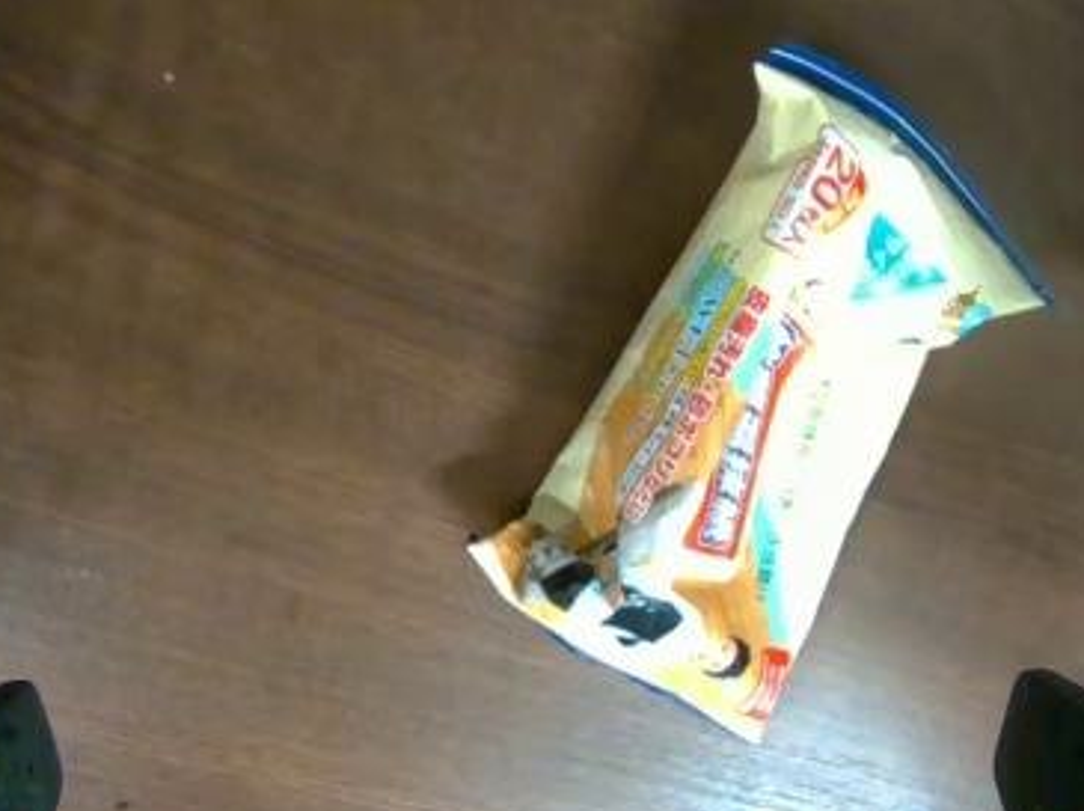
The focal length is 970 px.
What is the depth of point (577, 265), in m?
0.335
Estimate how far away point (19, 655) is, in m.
0.324
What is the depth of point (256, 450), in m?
0.326
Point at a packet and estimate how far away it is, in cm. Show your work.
Location: (666, 554)
Endpoints: (613, 665), (929, 138)
Span in the image = sqrt((929 - 613)**2 + (665 - 138)**2) = 614 px
Real span ~ 19.6 cm
Distance from the camera = focal length * real span / span in the image = 970 * 19.6 / 614 = 31.0 cm
